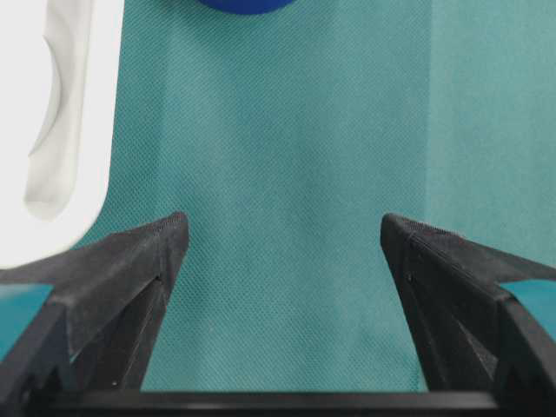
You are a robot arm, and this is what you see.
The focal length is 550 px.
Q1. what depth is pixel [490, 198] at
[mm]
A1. 240 mm

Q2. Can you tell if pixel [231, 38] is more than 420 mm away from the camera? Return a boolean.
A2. false

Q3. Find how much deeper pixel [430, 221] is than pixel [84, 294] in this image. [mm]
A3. 135 mm

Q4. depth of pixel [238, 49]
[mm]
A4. 240 mm

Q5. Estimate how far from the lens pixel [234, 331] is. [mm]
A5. 222 mm

